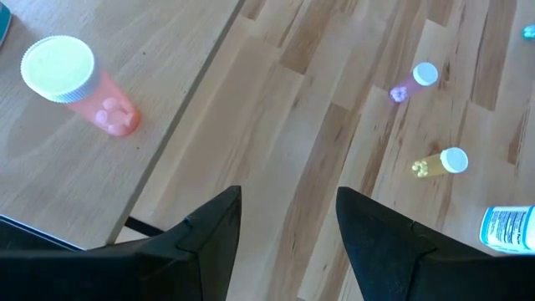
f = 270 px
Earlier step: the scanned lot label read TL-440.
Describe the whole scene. Two black gripper fingers reach in from the bottom over a wood-plank surface. A pink container with a white lid lies on a lighter wooden surface at the left, while small purple and yellow containers with pale lids and a white and blue container with a barcode are on the right. Parts of teal objects show at the left and right edges.
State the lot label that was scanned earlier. TL-440
Along the gripper frame's vertical axis, how far is the pink bottle at column 75, row 84 from where the gripper points (cm)? 4.5 centimetres up
lateral delta fingertips to the pink bottle at column 75, row 84
[cm] 8.6 centimetres to the left
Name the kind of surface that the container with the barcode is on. A wood-plank surface
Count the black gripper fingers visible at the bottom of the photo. There are two black gripper fingers.
